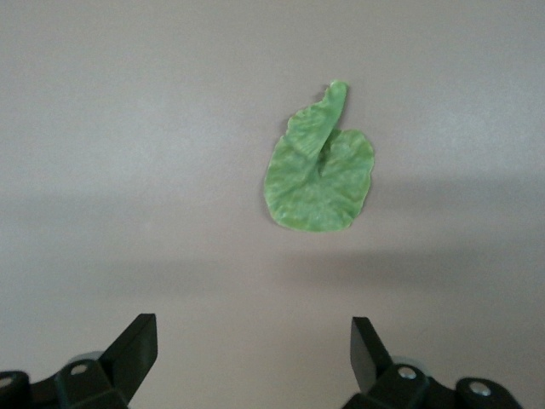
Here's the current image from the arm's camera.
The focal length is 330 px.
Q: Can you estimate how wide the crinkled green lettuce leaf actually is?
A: 9.6 centimetres
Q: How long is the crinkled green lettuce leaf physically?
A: 14.1 centimetres
